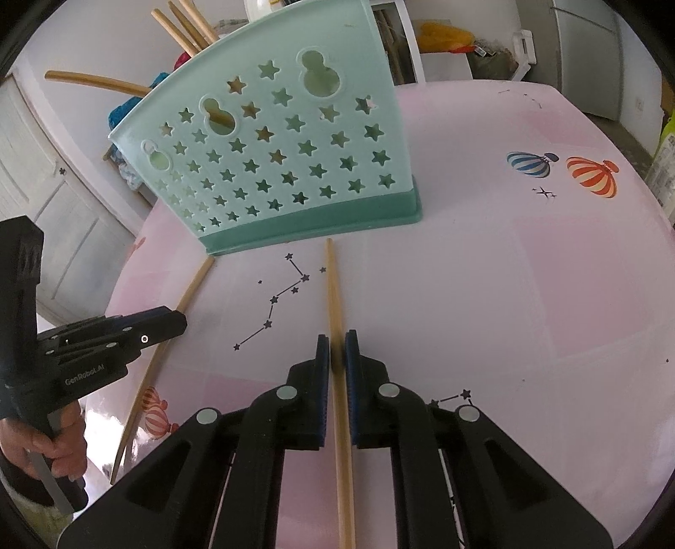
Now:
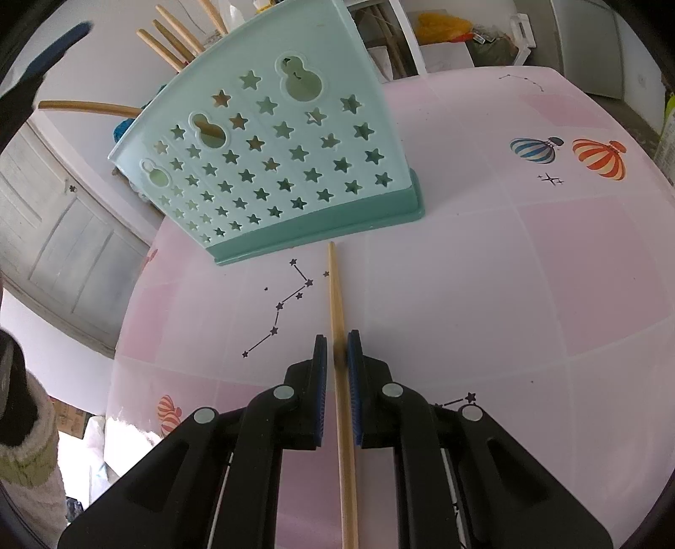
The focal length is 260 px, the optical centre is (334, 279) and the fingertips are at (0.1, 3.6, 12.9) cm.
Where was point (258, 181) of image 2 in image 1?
[262, 172]
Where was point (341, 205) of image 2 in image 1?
[342, 203]
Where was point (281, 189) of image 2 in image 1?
[284, 182]
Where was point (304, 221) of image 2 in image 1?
[303, 216]
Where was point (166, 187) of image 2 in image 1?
[165, 171]
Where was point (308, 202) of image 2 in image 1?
[309, 198]
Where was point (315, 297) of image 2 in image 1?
[312, 293]
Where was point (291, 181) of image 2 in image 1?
[295, 175]
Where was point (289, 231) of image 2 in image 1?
[286, 225]
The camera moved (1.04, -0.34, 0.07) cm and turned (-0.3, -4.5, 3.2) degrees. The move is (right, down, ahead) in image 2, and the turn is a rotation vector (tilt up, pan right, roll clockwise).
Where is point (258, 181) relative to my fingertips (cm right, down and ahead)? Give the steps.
In image 1: (262, 172)
Lens distortion: small
Without the rotation = (262, 172) rotated by (0.3, 4.5, -3.2) degrees = (278, 176)
Shift in x = 278 − 258 = 20 px
Pixels from centre = 278 − 334 = -56 px
Depth = (focal length × move right − pixels from centre × move ahead) ÷ shift = (260 × 1.04 − (-56) × 0.07) ÷ 20 = (270.4 − (-3.92)) ÷ 20 = 274.32 ÷ 20 = 13.7 cm
Right of the camera ≈ -4.3 cm
Down from the camera ≈ -5.6 cm
From the fingertips = (right, down, depth) − fingertips = (-4.3, -5.6, 13.7) − (0.1, 3.6, 12.9) = (-4.4, -9.2, 0.8) cm
If I closed now, would that point be between the fingertips? no
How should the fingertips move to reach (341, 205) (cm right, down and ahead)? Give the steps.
In image 1: (342, 203)
Lens distortion: small
Without the rotation = (342, 203) rotated by (0.3, 4.5, -3.2) degrees = (358, 200)
Shift in x = 358 − 341 = 17 px
Pixels from centre = 358 − 334 = 24 px
Depth = (focal length × move right − pixels from centre × move ahead) ÷ shift = (260 × 1.04 − 24 × 0.07) ÷ 17 = (270.4 − 1.68) ÷ 17 = 268.72 ÷ 17 = 15.8 cm
Right of the camera = (x − centre x) × depth ÷ focal length = (341 − 334) × 15.8 ÷ 260 = 0.4 cm
Down from the camera = (y − centre y) × depth ÷ focal length = (205 − 279) × 15.8 ÷ 260 = -4.5 cm
From the fingertips = (right, down, depth) − fingertips = (0.4, -4.5, 15.8) − (0.1, 3.6, 12.9) = (0.3, -8.1, 2.9) cm
If I closed now, would that point be between the fingertips? no
